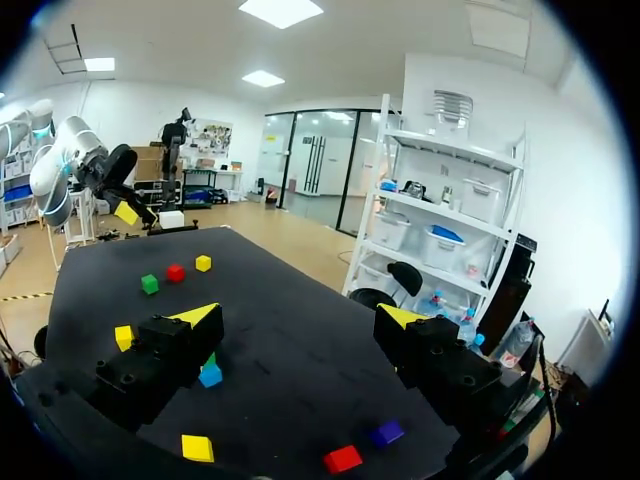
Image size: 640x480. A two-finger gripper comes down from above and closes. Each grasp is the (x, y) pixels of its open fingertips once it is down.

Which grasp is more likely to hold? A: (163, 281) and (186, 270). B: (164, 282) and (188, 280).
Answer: A

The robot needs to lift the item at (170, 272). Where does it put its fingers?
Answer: [[164, 277], [187, 275]]

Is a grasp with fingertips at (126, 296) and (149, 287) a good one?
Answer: No

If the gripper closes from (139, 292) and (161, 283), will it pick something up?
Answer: Yes

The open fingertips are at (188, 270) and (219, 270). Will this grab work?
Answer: No

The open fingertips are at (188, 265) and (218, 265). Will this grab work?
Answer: Yes

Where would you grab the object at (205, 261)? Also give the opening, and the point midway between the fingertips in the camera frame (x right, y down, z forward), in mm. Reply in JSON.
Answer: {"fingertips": [[193, 266], [214, 266]], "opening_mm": 60, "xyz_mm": [-267, 91, 511]}

